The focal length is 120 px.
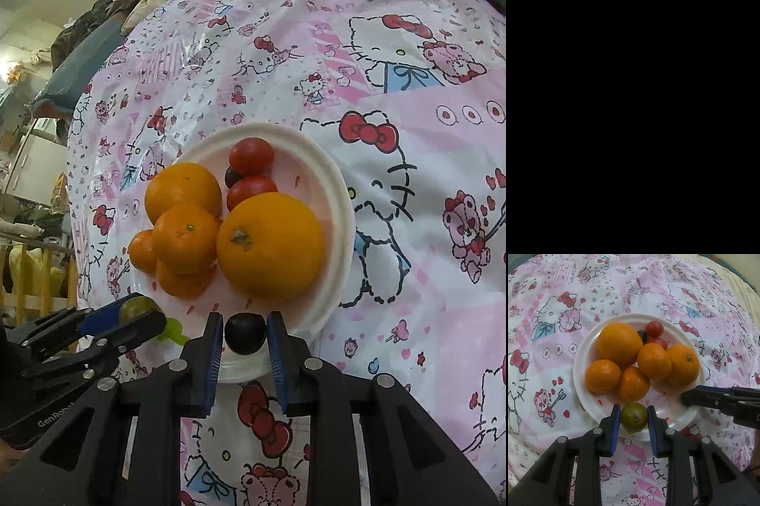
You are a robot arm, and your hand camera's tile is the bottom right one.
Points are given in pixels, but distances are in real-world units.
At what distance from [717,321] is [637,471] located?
1.223 feet

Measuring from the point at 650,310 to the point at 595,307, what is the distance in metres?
0.109

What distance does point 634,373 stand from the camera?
0.137 metres

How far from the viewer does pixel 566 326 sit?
16.3 centimetres

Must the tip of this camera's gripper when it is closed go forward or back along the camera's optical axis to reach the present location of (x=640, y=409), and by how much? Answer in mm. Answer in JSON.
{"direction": "back", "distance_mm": 22}

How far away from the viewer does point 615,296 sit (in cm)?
18.9

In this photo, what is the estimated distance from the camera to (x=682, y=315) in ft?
0.729

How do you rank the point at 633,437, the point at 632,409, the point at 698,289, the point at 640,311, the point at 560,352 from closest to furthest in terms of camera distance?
the point at 632,409 < the point at 633,437 < the point at 560,352 < the point at 640,311 < the point at 698,289

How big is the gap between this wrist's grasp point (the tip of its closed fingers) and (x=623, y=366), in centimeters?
5.5

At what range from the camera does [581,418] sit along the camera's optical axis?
0.140 m

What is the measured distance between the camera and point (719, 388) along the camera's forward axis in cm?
13.0

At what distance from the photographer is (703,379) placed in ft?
0.566

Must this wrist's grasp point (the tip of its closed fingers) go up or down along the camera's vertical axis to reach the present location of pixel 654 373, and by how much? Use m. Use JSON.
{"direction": "up", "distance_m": 0.040}

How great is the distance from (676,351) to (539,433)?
21.7cm

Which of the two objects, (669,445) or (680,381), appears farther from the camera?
(680,381)

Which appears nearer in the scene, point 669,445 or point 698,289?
point 669,445

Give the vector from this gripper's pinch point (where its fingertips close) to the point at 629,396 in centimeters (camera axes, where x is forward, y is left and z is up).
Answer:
(1.0, 0.4, 1.4)

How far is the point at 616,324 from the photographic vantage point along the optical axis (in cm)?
14.1

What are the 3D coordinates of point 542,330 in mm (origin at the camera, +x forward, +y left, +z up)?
(149, 160, 86)

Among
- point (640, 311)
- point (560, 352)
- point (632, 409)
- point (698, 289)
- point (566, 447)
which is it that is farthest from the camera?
point (698, 289)

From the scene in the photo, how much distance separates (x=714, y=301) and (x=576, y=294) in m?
0.375

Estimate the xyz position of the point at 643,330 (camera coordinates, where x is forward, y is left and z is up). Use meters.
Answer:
(0.189, -0.017, 0.083)

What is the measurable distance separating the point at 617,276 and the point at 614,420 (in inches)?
12.61

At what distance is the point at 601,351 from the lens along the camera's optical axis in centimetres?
14.4

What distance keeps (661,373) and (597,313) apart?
15.0cm

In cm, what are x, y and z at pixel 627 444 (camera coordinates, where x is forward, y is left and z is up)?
(14.7, 0.9, -8.9)

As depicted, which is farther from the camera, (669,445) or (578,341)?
(578,341)
